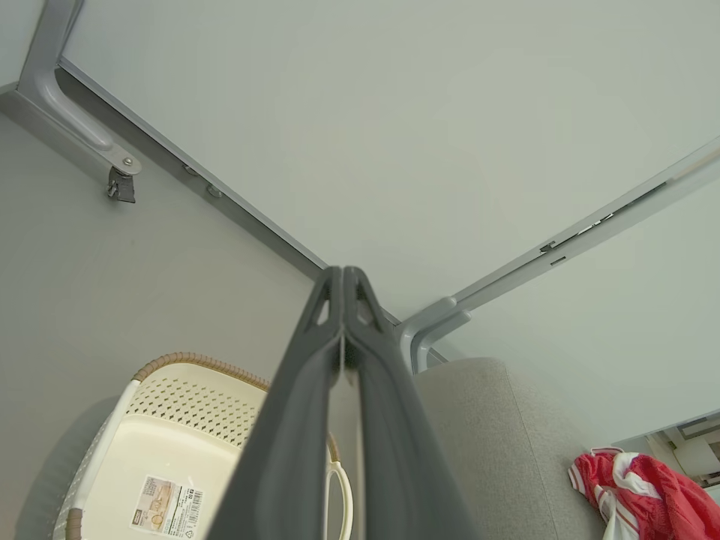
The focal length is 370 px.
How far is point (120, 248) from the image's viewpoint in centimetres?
58.4

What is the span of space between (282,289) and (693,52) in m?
0.858

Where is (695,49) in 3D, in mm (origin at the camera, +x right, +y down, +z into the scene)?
(540, -355, 584)

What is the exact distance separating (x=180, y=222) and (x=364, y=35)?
487mm

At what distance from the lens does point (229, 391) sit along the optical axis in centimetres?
48.0

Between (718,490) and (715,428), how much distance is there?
1137 mm

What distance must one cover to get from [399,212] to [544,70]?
0.354 meters

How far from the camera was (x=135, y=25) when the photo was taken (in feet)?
1.836

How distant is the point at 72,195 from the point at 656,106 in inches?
39.91

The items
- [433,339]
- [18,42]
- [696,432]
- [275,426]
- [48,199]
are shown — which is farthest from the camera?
[696,432]

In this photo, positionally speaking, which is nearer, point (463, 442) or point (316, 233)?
point (463, 442)

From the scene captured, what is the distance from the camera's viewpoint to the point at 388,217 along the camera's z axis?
0.803m

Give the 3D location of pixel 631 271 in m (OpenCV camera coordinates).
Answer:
(0.631, 0.002, 0.888)

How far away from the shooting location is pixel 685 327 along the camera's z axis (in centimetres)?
100.4

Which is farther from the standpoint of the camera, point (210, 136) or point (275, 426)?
point (210, 136)

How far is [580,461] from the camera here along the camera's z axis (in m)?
0.557

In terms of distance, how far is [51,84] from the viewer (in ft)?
1.658

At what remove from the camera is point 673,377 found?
1.142 meters

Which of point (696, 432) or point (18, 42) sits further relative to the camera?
point (696, 432)

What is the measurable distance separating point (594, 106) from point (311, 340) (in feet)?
2.525

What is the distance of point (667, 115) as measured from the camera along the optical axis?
65.9 cm

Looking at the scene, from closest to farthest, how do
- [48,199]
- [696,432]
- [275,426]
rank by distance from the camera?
[275,426] < [48,199] < [696,432]

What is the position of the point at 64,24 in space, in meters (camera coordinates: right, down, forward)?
(-0.416, -0.348, 0.457)
